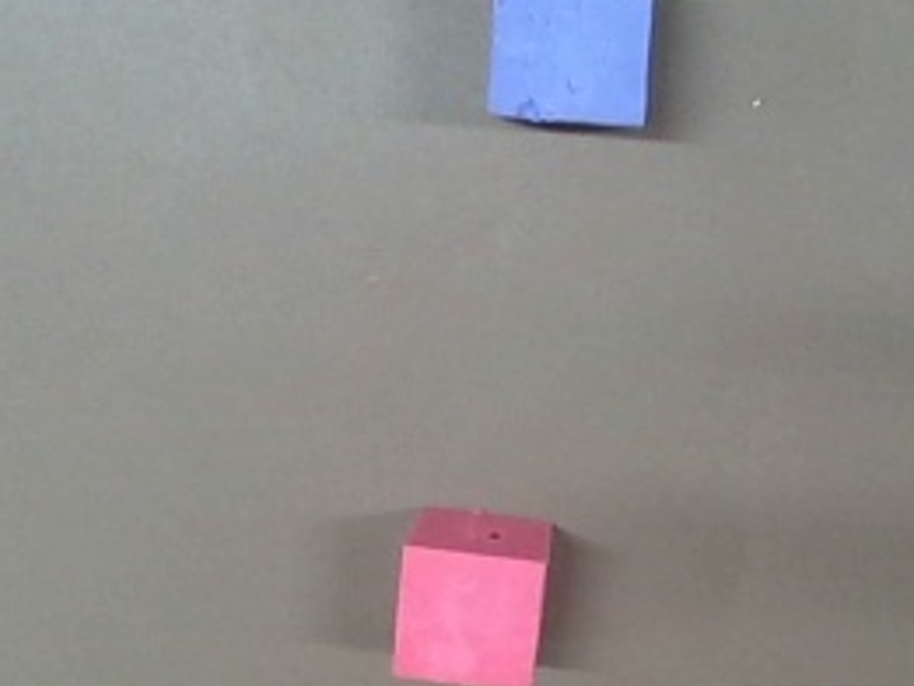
Input: Is the red-pink cube seen at (474, 568)'s width bigger than 4 centimetres? Answer yes or no.
Output: yes
Input: How distant is the blue-purple cube seen at (569, 19) from the red-pink cube seen at (474, 568)?
Output: 22 centimetres
Input: Work out how far the blue-purple cube seen at (569, 19) is from the camera's viewpoint.
Output: 52 centimetres
